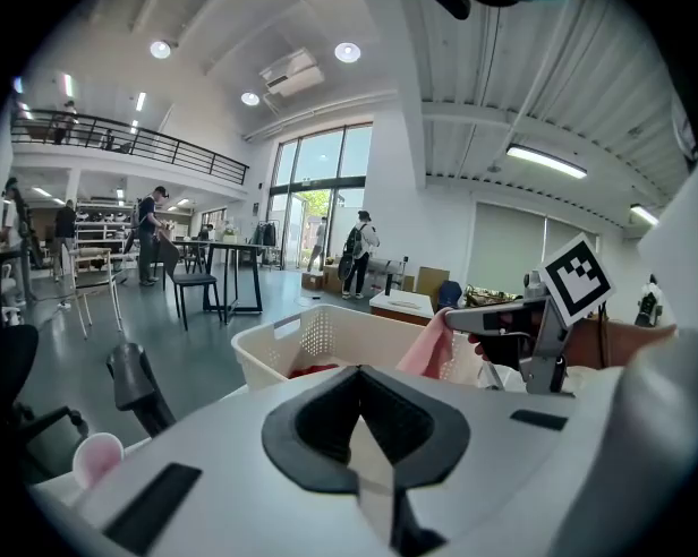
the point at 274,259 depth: 5.1 m
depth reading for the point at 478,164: 2.1 m
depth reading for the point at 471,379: 0.2 m
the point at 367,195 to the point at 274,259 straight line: 3.4 m
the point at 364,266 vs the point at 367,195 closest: The point at 364,266
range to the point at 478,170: 2.3 m
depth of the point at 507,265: 2.7 m
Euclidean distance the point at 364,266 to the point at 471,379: 2.8 m
